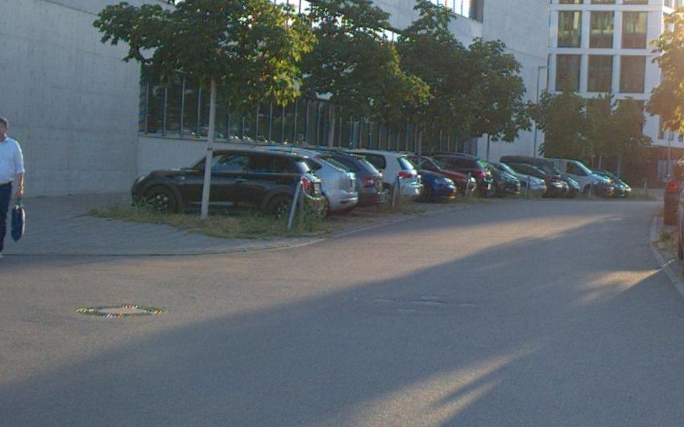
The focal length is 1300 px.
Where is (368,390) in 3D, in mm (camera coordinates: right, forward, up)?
(184, 8827, -1131)

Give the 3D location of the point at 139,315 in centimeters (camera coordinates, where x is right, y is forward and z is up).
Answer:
(-192, 1282, -92)

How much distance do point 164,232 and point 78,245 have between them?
2823 millimetres

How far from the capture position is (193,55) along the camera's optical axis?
24017 mm

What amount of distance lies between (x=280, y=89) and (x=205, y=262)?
6.89m

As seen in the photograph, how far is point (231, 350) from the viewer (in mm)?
10572

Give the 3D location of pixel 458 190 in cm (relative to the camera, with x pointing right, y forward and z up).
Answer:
(375, 4183, 70)

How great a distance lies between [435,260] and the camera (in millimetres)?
19341

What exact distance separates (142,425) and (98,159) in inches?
1011

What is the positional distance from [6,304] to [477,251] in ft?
31.7

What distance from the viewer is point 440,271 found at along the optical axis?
17.7m

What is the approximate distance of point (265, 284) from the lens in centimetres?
1554

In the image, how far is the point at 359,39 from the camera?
1327 inches

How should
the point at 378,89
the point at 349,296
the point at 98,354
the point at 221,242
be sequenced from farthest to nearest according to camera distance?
the point at 378,89
the point at 221,242
the point at 349,296
the point at 98,354

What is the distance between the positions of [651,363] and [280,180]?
16.7 meters

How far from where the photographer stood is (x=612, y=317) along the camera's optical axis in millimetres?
12835

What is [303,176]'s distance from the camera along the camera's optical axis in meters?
26.2

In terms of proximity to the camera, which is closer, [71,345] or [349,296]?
[71,345]

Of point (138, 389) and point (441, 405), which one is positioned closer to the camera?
point (441, 405)

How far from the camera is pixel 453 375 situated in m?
9.44

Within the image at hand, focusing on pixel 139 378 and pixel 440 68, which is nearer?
pixel 139 378

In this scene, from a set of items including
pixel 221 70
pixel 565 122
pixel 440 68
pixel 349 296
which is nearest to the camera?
pixel 349 296

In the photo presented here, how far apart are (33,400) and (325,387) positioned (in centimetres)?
186
